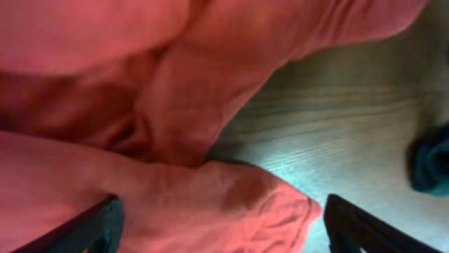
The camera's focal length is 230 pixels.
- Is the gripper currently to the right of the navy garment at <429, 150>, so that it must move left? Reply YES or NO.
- NO
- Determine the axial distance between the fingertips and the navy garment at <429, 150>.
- 0.159 metres
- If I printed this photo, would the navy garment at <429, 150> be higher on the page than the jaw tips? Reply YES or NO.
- YES
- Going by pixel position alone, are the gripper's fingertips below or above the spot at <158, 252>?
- above
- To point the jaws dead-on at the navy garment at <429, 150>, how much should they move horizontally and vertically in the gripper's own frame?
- right 0.244 metres, down 0.071 metres
